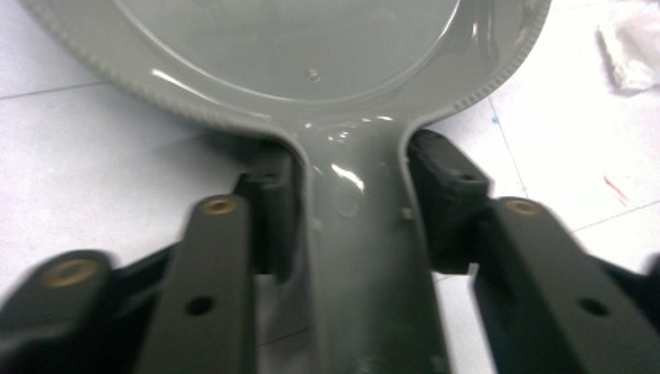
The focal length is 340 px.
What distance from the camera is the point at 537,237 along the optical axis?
0.07 m

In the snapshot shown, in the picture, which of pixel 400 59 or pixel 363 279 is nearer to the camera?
pixel 363 279

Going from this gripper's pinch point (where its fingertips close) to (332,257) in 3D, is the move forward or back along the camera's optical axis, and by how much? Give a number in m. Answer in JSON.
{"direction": "back", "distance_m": 0.018}

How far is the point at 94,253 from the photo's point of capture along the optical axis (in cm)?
6.2

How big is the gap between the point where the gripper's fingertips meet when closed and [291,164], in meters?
0.02

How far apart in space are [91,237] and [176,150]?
0.04m

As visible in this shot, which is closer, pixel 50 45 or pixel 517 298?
pixel 517 298

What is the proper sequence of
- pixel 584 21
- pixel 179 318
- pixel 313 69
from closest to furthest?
1. pixel 179 318
2. pixel 313 69
3. pixel 584 21

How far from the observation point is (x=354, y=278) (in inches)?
3.44

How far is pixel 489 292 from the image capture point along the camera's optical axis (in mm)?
74

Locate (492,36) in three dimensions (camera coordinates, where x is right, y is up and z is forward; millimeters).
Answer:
(60, 55, 124)

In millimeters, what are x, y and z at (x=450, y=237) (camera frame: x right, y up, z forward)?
(30, -13, 84)

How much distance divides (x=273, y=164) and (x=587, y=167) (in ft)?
0.41

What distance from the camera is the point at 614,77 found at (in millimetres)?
145

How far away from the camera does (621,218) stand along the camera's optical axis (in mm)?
131

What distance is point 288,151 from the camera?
9.6cm

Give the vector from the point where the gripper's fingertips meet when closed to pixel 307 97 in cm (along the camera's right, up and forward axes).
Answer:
(-1.3, 2.6, 1.0)

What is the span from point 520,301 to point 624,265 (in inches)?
4.03

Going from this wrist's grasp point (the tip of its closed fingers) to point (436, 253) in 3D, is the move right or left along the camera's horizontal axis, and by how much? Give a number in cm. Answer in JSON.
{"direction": "right", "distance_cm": 2.3}

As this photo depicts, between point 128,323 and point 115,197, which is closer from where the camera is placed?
point 128,323

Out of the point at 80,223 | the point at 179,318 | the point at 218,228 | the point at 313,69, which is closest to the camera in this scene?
the point at 179,318

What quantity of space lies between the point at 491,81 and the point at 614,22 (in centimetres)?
9.0

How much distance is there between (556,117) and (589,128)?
15 mm

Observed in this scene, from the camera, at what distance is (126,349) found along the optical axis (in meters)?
0.06

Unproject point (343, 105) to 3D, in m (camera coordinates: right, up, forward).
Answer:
(0.004, 0.028, 0.114)

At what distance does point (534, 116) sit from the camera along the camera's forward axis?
0.13 m

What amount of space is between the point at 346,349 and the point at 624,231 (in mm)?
123
